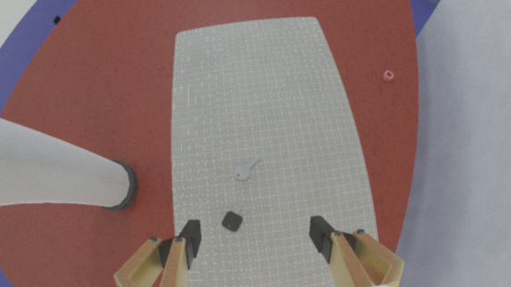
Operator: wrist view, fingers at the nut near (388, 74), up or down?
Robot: Move up in the image.
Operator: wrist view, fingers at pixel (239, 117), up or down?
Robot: Move up in the image.
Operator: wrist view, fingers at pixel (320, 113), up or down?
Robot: Move up in the image.
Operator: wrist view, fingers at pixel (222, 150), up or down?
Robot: Move up in the image.
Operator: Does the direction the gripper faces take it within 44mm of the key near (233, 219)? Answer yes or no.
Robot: no
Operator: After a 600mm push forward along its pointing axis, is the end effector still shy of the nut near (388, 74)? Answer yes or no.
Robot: no
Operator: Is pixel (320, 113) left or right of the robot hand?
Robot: Right, as far as I can tell.
